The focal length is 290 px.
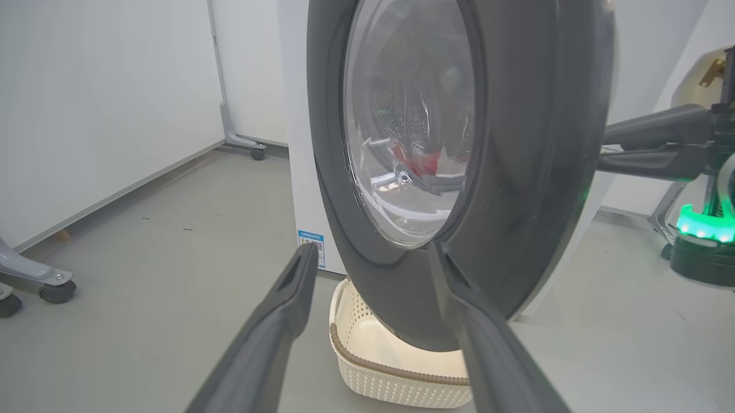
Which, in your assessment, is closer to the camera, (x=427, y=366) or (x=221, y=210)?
(x=427, y=366)

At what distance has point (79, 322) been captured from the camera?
21.66 inches

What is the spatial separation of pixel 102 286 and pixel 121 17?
2.306 ft

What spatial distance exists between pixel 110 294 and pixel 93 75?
1.838 ft

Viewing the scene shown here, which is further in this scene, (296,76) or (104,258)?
(104,258)

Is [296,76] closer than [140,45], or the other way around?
[296,76]

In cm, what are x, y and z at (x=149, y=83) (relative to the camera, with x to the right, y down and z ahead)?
(-67.4, -38.1, 85.4)

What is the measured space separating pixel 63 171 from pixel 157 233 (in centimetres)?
27.1

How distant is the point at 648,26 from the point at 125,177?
1.229 m

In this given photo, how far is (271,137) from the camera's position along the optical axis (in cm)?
126.2

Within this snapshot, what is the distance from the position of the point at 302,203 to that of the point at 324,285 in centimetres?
20.9

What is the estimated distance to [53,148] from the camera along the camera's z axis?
658 millimetres

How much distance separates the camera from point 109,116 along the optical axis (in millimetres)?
770

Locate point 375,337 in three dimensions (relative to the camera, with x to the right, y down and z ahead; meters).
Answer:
(0.017, 0.262, 0.572)

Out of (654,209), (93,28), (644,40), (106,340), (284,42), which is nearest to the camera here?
(644,40)

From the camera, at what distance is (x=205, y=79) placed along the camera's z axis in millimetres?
1061

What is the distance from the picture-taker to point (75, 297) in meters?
0.599

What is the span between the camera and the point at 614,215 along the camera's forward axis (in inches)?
42.18

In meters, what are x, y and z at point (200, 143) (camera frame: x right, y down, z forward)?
(-0.662, -0.248, 1.125)

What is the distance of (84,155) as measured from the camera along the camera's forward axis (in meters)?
0.734

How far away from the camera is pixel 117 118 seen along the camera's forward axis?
79.1cm

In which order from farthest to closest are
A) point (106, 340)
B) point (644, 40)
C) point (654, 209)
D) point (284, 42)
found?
point (654, 209)
point (106, 340)
point (284, 42)
point (644, 40)

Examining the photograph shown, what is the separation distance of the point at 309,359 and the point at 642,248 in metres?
1.088
